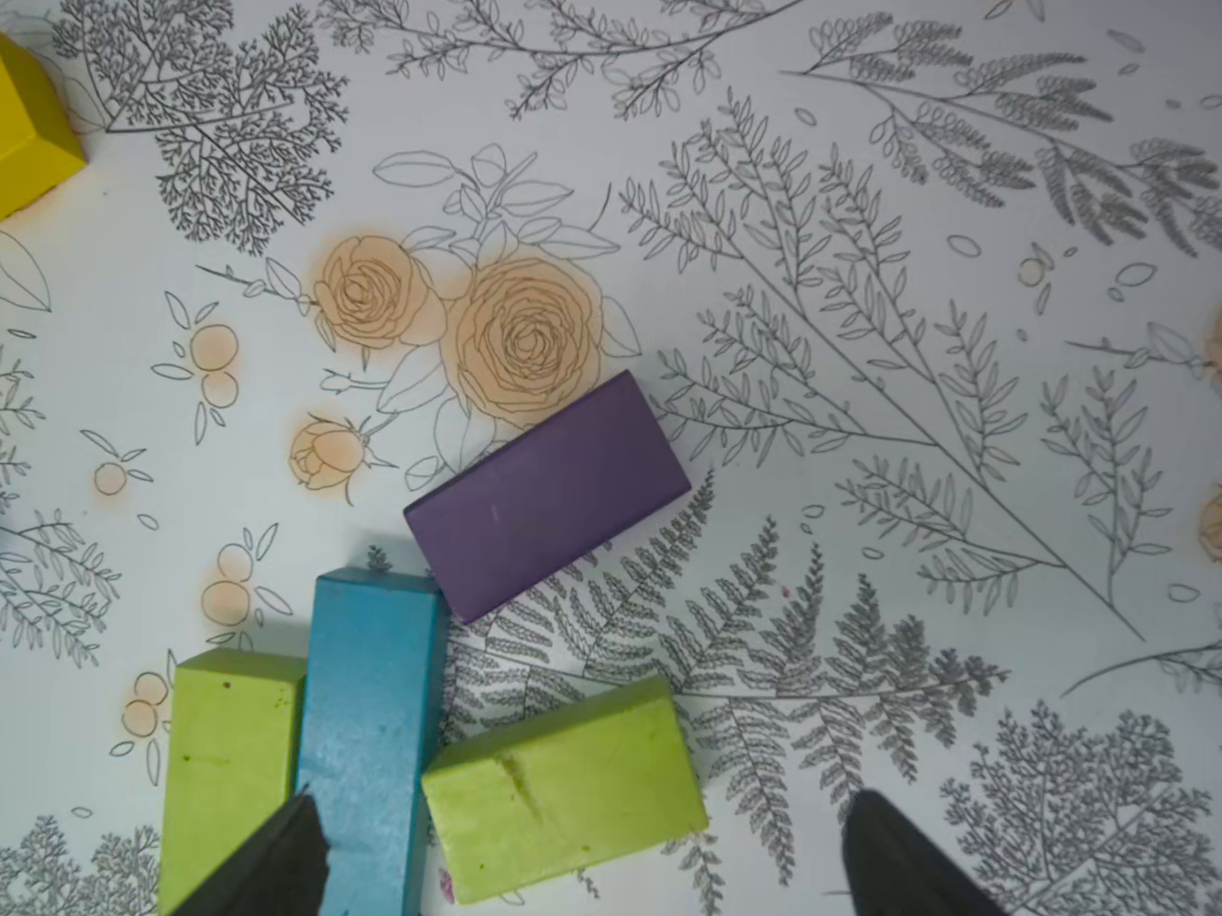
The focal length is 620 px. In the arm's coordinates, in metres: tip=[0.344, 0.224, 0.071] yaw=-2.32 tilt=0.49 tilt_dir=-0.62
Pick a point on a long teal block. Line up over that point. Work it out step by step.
Long teal block: at (368, 778)
Going straight down, the gripper lands at: (592, 719)
Offset right in the picture ≈ -0.053 m
Offset up in the picture ≈ -0.015 m
Picture right, in the arm's axes = (cos(yaw), sin(yaw)) = (cos(-2.32), sin(-2.32)) = (-0.681, -0.732)
Picture up, in the arm's axes = (-sin(yaw), cos(yaw)) = (0.732, -0.681)
Move = offset right * picture right + offset up * picture up = -0.053 * (-0.681, -0.732) + (-0.015) * (0.732, -0.681) = (0.025, 0.049) m
Goal = tip + move = (0.344, 0.224) + (0.025, 0.049) = (0.369, 0.273) m
Length of the move = sqrt(0.025^2 + 0.049^2) = 0.055 m
Already lined up (within 0.02 m)? 0.055 >= 0.02, so no
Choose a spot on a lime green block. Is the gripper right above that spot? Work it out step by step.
Lime green block: at (562, 788)
Going straight down, the gripper lands at: (592, 719)
Offset right in the picture ≈ -0.008 m
Offset up in the picture ≈ -0.015 m
Picture right, in the arm's axes = (cos(yaw), sin(yaw)) = (cos(-2.32), sin(-2.32)) = (-0.681, -0.732)
Picture up, in the arm's axes = (-sin(yaw), cos(yaw)) = (0.732, -0.681)
Move = offset right * picture right + offset up * picture up = -0.008 * (-0.681, -0.732) + (-0.015) * (0.732, -0.681) = (-0.006, 0.016) m
Goal = tip + move = (0.344, 0.224) + (-0.006, 0.016) = (0.338, 0.240) m
Length of the move = sqrt((-0.006)^2 + 0.016^2) = 0.017 m
Lined up (within 0.02 m)? 0.017 < 0.02, so yes
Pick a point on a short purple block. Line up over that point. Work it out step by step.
Short purple block: at (546, 494)
Going straight down, the gripper lands at: (592, 719)
Offset right in the picture ≈ -0.011 m
Offset up in the picture ≈ 0.047 m
Picture right, in the arm's axes = (cos(yaw), sin(yaw)) = (cos(-2.32), sin(-2.32)) = (-0.681, -0.732)
Picture up, in the arm's axes = (-sin(yaw), cos(yaw)) = (0.732, -0.681)
Move = offset right * picture right + offset up * picture up = -0.011 * (-0.681, -0.732) + 0.047 * (0.732, -0.681) = (0.042, -0.024) m
Goal = tip + move = (0.344, 0.224) + (0.042, -0.024) = (0.386, 0.200) m
Length of the move = sqrt(0.042^2 + (-0.024)^2) = 0.048 m
Already lined up (within 0.02 m)? 0.048 >= 0.02, so no
